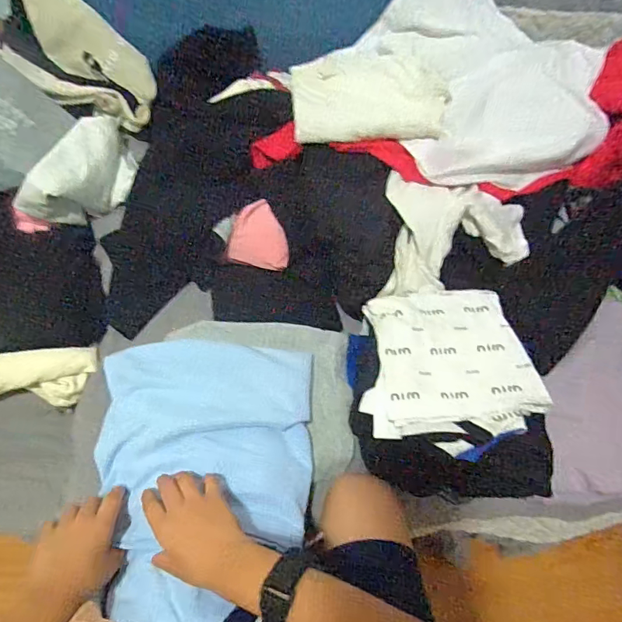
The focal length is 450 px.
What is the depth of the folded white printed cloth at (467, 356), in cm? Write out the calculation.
Opposite edges: (359, 402), (551, 400)
Physical size ≈ 22.8 cm
Size in the image = √((551 − 359)² + (402 − 400)²) = 192 px
Distance from the camera = focal length × physical size ÷ size in the image = 450 × 22.8 ÷ 192 = 53.4 cm
